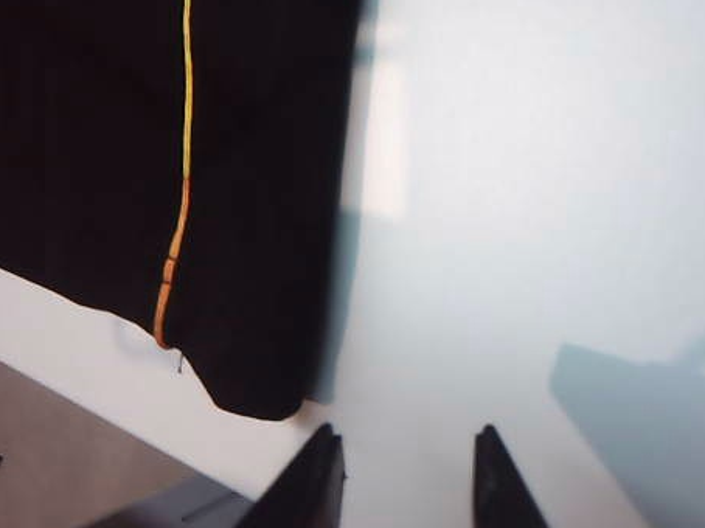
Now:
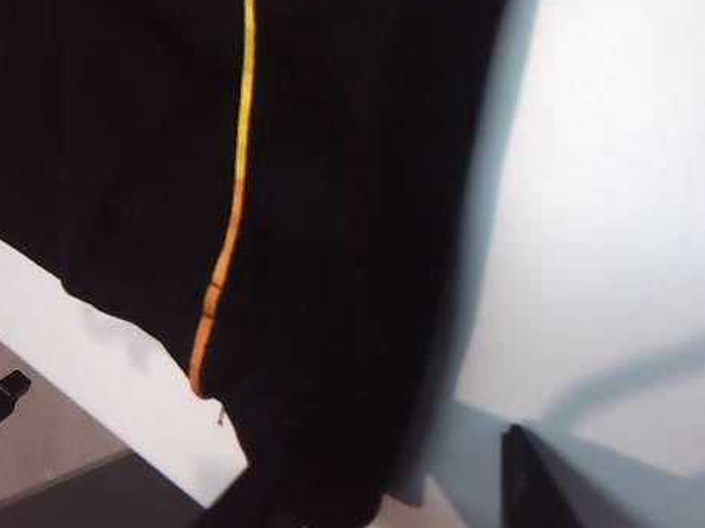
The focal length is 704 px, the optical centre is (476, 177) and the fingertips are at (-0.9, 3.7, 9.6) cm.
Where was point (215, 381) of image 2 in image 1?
[173, 330]
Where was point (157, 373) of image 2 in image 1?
[140, 355]
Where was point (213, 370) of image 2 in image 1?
[172, 322]
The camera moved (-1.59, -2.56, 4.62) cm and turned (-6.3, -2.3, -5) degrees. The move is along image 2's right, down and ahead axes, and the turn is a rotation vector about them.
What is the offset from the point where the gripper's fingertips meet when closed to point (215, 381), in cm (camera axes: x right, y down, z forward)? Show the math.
In image 1: (173, 330)
Lens distortion: small
With the camera's turn undone = (173, 330) rotated by (6.3, 2.3, 5) degrees = (202, 224)
Disparity in y = 224 − 381 = -157 px
Pixels from centre = 224 − 177 = 47 px
Depth = (focal length × move down − pixels from centre × move ahead) / disparity = (704 × (-2.56) − 47 × 4.62) / (-157) = (-1802.24 − 217.14) / (-157) = -2019.38 / (-157) = 12.9 cm
Right of the camera = (x − centre x) × depth / focal length = (215 − 476) × 12.9 / 704 = -4.8 cm
Down from the camera = (y − centre y) × depth / focal length = (381 − 177) × 12.9 / 704 = 3.7 cm
From the fingertips = (right, down, depth) − fingertips = (-4.8, 3.7, 12.9) − (-0.9, 3.7, 9.6) = (-3.9, 0.0, 3.3) cm
Would the fingertips close on that exact spot? no
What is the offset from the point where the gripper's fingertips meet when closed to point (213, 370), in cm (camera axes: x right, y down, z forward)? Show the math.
In image 1: (172, 322)
Lens distortion: small
With the camera's turn undone = (172, 322) rotated by (6.3, 2.3, 5) degrees = (201, 216)
Disparity in y = 216 − 370 = -154 px
Pixels from centre = 216 − 177 = 39 px
Depth = (focal length × move down − pixels from centre × move ahead) / disparity = (704 × (-2.56) − 39 × 4.62) / (-154) = (-1802.24 − 180.18) / (-154) = -1982.42 / (-154) = 12.9 cm
Right of the camera = (x − centre x) × depth / focal length = (213 − 476) × 12.9 / 704 = -4.8 cm
Down from the camera = (y − centre y) × depth / focal length = (370 − 177) × 12.9 / 704 = 3.5 cm
From the fingertips = (right, down, depth) − fingertips = (-4.8, 3.5, 12.9) − (-0.9, 3.7, 9.6) = (-3.9, -0.2, 3.3) cm
Would the fingertips close on that exact spot? no
